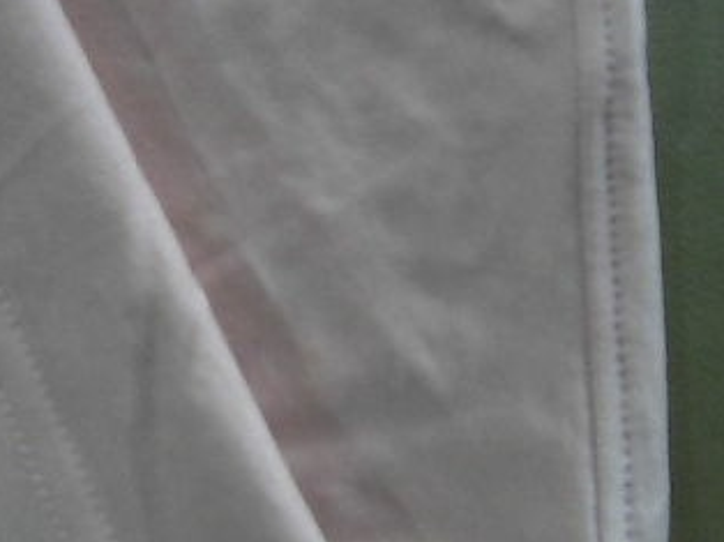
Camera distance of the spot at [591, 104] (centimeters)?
15.2 centimeters
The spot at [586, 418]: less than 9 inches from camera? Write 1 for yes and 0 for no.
1
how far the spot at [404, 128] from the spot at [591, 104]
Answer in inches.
1.1 inches
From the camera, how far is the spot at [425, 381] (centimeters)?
15.3 centimeters
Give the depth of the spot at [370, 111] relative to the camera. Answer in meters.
0.155 meters
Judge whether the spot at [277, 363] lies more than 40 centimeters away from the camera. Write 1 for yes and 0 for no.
0
